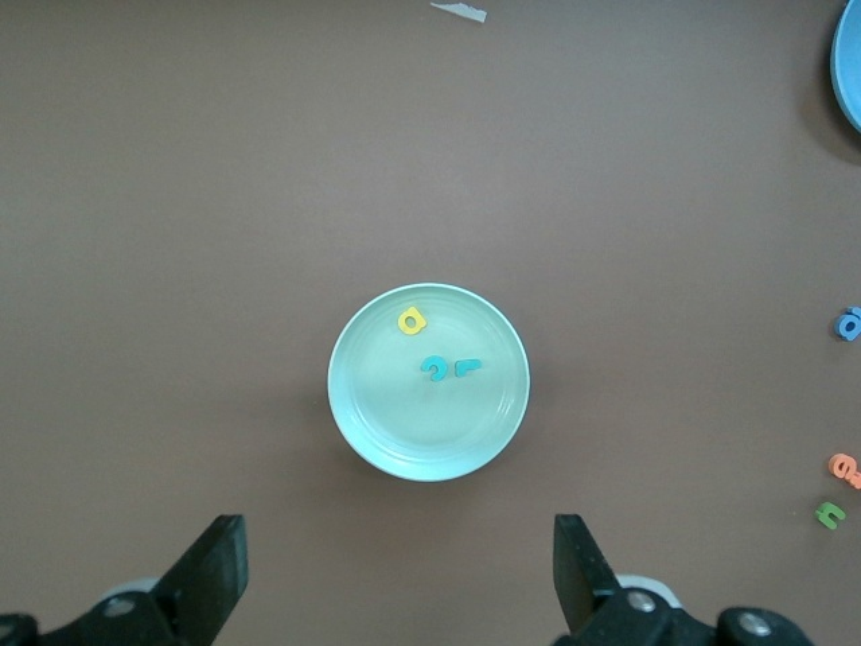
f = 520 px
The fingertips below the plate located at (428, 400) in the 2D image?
yes
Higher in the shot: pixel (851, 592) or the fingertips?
the fingertips
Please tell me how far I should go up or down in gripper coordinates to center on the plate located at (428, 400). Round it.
down by 4 centimetres
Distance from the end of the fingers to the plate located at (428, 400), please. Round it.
37 centimetres
